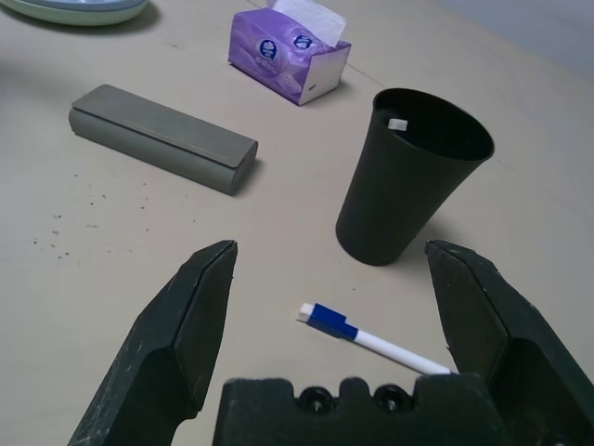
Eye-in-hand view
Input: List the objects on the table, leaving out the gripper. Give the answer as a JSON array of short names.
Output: ["black cup", "white marker with blue cap", "grey case", "purple tissue pack", "light blue and pale green dish"]
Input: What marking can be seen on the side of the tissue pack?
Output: It has round dark blue logos on a purple patterned background.
Input: The cup located at [409, 177] and pixel [488, 32]: which one is nearer to the camera? Use a full sentence.
Output: Between pixel [488, 32] and the cup located at [409, 177], the nearer to the camera turns out to be the cup located at [409, 177].
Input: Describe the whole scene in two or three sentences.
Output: A dark gripper reaches over a pale tabletop holding a black cup, a white marker with a blue cap, a long grey case and a purple tissue pack. Part of a light blue and pale green dish shows at the top left corner. Some small dark specks are scattered on the table.
Input: Checking: how far is pixel [514, 32] from my camera right now? Use a full sentence.
Output: Relative to the camera, pixel [514, 32] sits at a depth of 1265 mm.
